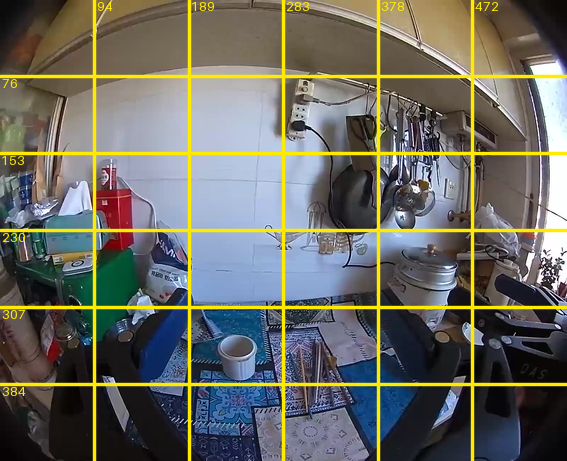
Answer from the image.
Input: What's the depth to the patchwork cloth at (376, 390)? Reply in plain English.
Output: The depth is 0.406m.
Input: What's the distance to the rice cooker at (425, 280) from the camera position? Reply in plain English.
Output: 0.573m.
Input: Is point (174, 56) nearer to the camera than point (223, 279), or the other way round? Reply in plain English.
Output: Point (174, 56), it seems.
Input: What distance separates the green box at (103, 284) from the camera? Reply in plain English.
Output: Roughly 0.406m from the viewpoint.
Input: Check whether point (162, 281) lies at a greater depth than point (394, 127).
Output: no
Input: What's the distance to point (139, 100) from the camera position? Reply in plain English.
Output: Maybe 0.519m.
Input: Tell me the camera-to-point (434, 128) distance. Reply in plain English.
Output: The depth is 0.690m.
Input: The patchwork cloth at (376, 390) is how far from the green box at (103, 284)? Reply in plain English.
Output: Roughly 0.755m in a straight line.
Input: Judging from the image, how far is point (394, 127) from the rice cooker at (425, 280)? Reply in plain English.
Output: 0.542m or so.
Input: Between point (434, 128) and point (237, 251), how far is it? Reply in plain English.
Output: Around 0.934m, point to point.
